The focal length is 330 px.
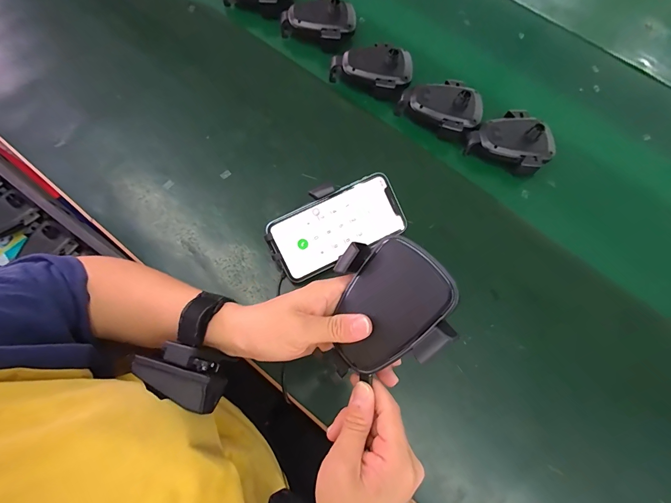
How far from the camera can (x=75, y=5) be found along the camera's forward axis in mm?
484

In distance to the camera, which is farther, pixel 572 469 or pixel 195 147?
pixel 195 147

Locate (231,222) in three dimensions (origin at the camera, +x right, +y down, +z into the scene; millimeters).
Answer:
(-127, -36, 404)

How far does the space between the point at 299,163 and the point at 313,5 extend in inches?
10.44

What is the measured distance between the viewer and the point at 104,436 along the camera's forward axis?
19.5cm

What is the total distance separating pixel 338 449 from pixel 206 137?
1.315ft

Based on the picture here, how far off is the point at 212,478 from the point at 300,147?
0.365m

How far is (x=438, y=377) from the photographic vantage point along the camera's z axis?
14.02 inches

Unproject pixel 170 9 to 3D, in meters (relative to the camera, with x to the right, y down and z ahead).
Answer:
(-0.244, -0.358, 0.487)

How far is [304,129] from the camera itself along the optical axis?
0.446m

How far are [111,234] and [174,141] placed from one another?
0.472 feet

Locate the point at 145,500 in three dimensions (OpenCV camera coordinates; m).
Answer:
(-0.113, 0.148, 0.195)

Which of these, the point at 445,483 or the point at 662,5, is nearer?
the point at 445,483

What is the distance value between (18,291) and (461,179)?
18.81 inches

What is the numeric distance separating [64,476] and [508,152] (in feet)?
1.706

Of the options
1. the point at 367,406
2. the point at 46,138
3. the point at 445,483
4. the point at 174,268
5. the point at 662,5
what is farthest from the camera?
the point at 662,5

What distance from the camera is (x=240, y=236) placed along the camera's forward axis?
400 millimetres

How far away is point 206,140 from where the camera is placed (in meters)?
0.441

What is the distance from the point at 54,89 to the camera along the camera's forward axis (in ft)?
1.462

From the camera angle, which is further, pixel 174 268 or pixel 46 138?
pixel 46 138

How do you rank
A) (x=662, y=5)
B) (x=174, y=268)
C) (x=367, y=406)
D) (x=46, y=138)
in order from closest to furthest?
(x=367, y=406), (x=174, y=268), (x=46, y=138), (x=662, y=5)

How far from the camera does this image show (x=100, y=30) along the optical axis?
47.6cm

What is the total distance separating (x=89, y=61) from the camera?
1.513ft
